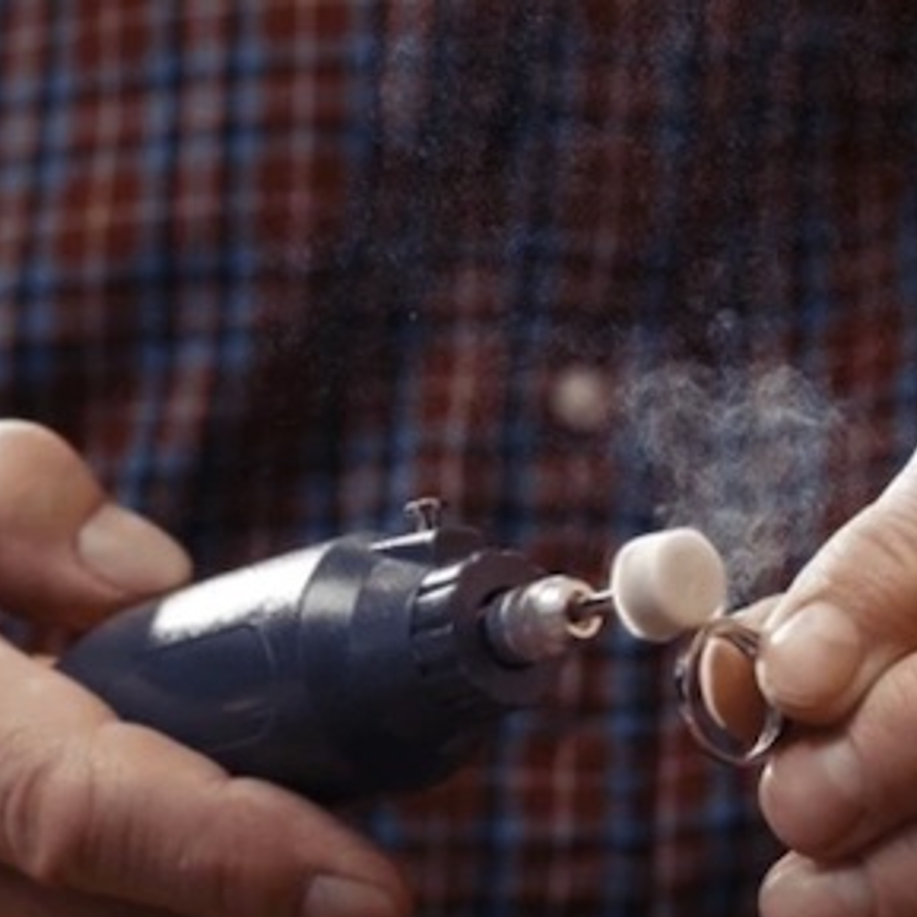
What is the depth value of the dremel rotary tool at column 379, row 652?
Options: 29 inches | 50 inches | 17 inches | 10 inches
29 inches
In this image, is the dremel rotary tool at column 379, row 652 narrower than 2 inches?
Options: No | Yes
Yes
